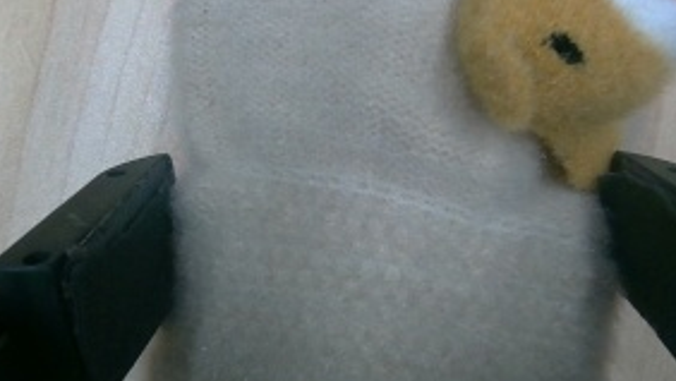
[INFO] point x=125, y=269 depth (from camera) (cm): 7
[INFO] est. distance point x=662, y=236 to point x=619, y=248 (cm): 1
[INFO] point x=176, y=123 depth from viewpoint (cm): 12
